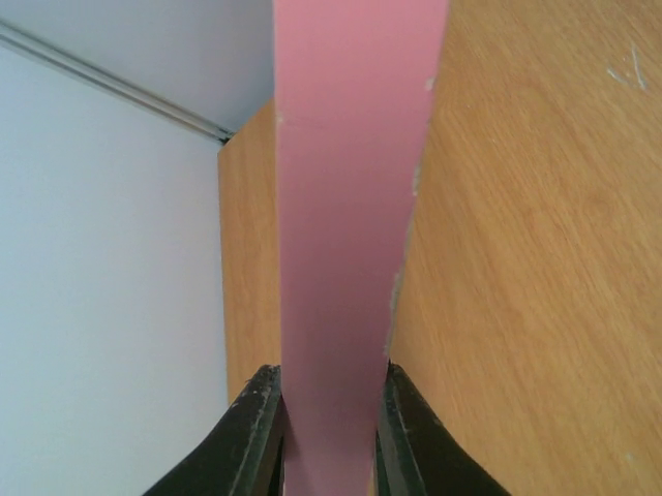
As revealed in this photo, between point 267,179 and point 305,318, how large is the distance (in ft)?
2.12

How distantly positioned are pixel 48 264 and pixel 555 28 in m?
0.66

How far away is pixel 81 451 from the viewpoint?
18.63 inches

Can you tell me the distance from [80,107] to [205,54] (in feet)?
0.76

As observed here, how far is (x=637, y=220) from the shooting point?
1.010ft

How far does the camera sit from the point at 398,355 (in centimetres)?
43.0

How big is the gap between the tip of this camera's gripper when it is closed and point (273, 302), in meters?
0.52

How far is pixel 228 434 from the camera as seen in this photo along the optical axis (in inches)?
2.47

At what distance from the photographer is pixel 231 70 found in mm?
764

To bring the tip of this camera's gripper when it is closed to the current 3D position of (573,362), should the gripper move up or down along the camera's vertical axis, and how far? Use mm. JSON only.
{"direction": "down", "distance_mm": 59}

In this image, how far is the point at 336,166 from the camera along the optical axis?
60 millimetres

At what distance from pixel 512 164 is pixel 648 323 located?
0.18m

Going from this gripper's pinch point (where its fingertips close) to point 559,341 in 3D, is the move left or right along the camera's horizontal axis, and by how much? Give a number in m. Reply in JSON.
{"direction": "right", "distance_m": 0.188}

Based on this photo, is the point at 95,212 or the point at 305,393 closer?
the point at 305,393

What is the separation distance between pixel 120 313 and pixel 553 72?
607mm

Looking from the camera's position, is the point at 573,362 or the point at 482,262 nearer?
the point at 573,362

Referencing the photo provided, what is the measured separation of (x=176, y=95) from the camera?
2.607 ft

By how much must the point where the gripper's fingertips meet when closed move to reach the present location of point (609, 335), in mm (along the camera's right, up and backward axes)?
(213, -35, -208)

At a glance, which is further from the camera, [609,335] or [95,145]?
[95,145]

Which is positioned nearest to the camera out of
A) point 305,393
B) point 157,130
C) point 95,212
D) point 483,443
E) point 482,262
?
point 305,393

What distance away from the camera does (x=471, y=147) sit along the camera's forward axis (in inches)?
16.84

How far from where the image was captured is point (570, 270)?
33.3 centimetres

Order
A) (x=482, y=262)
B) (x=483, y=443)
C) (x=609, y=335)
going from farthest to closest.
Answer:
(x=482, y=262)
(x=483, y=443)
(x=609, y=335)

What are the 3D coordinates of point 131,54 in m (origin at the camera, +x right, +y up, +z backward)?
(-0.343, 0.335, -0.703)

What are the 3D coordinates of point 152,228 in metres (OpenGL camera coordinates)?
(-0.294, 0.027, -0.677)

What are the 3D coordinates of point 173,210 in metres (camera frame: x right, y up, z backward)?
(-0.277, 0.062, -0.723)
